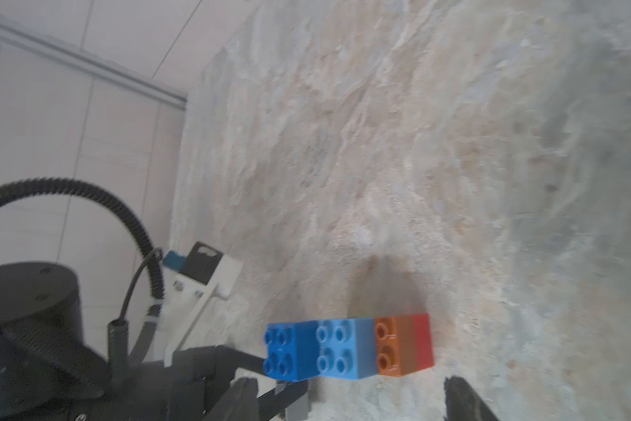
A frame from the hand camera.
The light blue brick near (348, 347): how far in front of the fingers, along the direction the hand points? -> Approximately 0.073 metres.
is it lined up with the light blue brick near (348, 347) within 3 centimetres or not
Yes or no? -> no
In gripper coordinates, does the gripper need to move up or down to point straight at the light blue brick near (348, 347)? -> Down.
